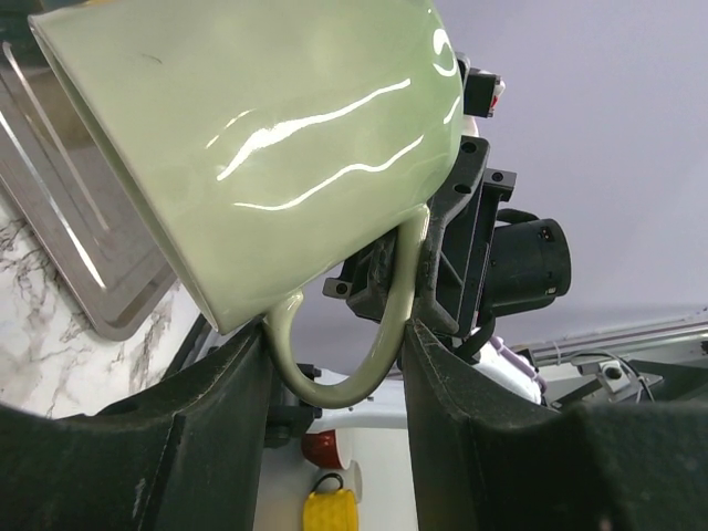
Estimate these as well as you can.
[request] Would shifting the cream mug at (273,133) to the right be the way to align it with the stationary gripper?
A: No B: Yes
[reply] B: Yes
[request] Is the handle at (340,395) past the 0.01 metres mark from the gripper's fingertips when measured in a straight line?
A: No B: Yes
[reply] B: Yes
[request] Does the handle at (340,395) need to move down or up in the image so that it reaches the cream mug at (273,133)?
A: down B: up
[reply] B: up
